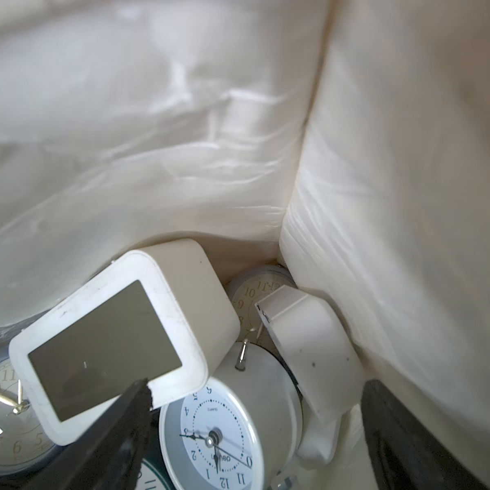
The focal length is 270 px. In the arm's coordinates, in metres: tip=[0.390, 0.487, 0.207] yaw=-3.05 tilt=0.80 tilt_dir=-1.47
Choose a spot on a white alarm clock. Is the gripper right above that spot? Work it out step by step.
White alarm clock: at (230, 433)
Where the gripper would land: (260, 374)
Error right in the image ≈ -0.017 m
Error up in the image ≈ -0.028 m
Image right, in the arm's axes = (cos(yaw), sin(yaw)) = (cos(-3.05), sin(-3.05)) = (-0.996, -0.091)
Image up, in the arm's axes = (-sin(yaw), cos(yaw)) = (0.091, -0.996)
Move = error right × image right + error up × image up = -0.017 × (-0.996, -0.091) + (-0.028) × (0.091, -0.996) = (0.014, 0.029) m
New position = tip + move = (0.390, 0.487) + (0.014, 0.029) = (0.404, 0.516) m
Distance to move = √(0.014² + 0.029²) = 0.032 m
Lined up (within 0.02 m)? 0.032 ≥ 0.02, so no
